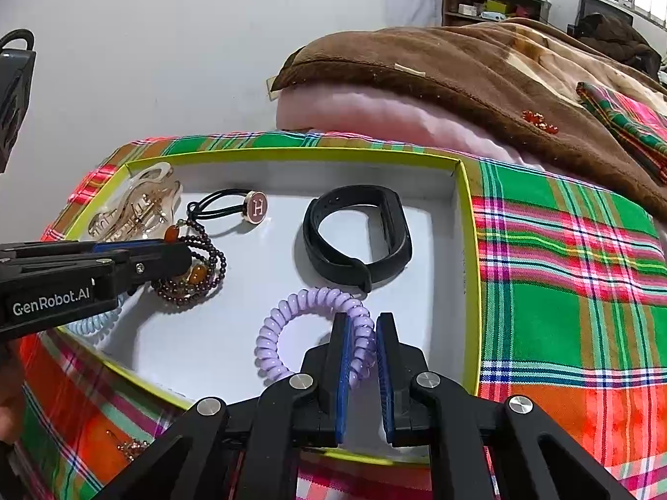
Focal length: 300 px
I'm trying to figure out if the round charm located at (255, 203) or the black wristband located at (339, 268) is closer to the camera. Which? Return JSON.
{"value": "black wristband"}
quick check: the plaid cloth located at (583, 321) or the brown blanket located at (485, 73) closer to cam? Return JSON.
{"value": "plaid cloth"}
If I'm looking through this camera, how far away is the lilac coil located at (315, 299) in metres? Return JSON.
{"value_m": 0.138}
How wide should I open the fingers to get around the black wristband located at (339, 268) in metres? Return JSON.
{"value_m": 0.051}
